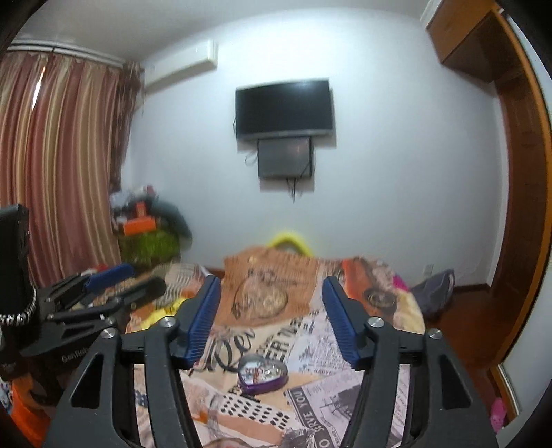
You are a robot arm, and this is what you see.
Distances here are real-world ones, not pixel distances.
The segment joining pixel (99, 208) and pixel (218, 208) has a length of 1.14m.
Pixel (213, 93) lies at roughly 1.54m from the camera.
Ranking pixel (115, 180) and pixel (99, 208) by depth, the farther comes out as pixel (115, 180).
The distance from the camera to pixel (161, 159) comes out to 1.81m.
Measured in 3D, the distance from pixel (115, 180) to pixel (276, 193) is 1.68m.
